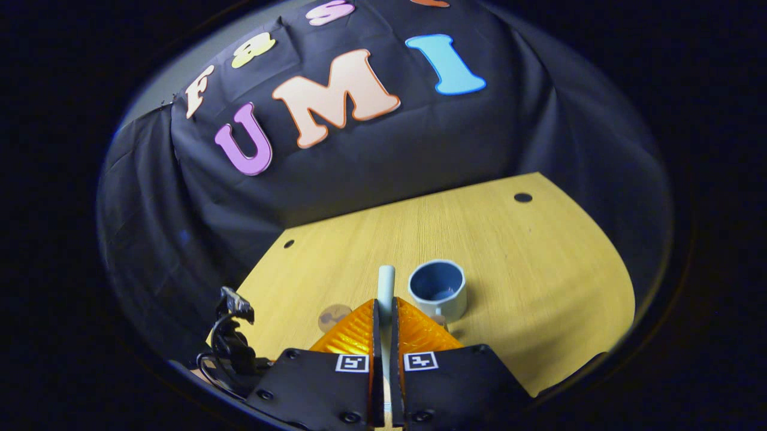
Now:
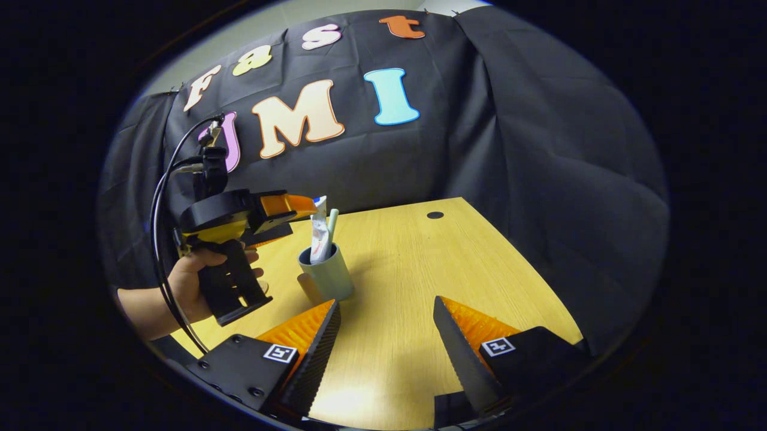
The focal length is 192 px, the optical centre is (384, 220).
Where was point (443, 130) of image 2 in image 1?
[510, 100]
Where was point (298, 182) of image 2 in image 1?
[353, 170]
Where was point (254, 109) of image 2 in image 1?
[275, 94]
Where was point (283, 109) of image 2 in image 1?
[314, 87]
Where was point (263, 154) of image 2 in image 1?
[302, 143]
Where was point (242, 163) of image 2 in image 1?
[277, 157]
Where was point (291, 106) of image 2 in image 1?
[323, 83]
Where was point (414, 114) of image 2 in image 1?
[480, 82]
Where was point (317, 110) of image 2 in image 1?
[359, 83]
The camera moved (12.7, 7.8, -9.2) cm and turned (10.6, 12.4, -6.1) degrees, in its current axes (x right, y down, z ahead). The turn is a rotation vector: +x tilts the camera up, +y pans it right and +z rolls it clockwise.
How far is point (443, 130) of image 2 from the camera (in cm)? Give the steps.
In image 1: (510, 100)
Lens distortion: too large to triangulate
Depth by eye ≈ 66.6 cm
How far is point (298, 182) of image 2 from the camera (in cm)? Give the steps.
In image 1: (353, 170)
Lens distortion: too large to triangulate
Depth by eye ≈ 72.2 cm
